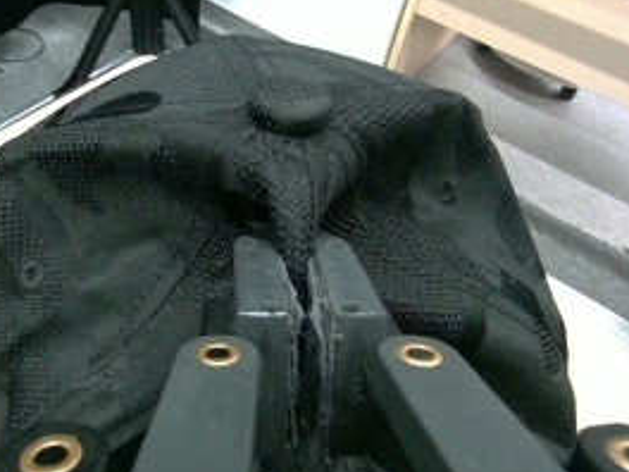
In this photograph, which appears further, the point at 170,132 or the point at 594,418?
the point at 594,418

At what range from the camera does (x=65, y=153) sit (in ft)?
0.39

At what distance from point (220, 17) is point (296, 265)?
75.34 inches

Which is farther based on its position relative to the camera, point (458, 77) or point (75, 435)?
point (458, 77)

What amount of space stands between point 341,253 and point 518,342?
0.160ft

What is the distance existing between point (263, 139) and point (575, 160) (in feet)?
5.84

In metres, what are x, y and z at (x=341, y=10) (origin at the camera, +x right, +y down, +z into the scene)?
(0.076, -0.667, 1.558)

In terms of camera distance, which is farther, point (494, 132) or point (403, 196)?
point (494, 132)

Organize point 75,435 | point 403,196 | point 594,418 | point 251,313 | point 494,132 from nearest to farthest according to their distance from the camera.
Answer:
point 75,435, point 251,313, point 403,196, point 594,418, point 494,132

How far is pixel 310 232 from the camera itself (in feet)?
0.35

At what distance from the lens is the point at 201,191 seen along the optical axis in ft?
0.41

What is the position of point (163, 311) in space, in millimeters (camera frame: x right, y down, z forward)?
(-34, 17, 113)

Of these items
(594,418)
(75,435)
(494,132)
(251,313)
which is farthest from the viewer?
(494,132)

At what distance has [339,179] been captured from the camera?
12.4 cm

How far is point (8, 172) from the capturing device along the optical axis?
12.2cm

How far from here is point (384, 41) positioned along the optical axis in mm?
1550

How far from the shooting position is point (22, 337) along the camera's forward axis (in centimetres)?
11.8

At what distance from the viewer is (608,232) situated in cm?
153.2

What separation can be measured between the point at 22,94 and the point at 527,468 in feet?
5.84

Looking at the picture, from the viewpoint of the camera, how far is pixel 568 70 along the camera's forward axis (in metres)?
1.36

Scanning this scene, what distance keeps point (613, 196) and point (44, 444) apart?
1803 mm

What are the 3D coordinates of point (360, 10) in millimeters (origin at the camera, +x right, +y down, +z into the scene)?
(129, -651, 1528)

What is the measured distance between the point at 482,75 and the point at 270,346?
6.584 ft
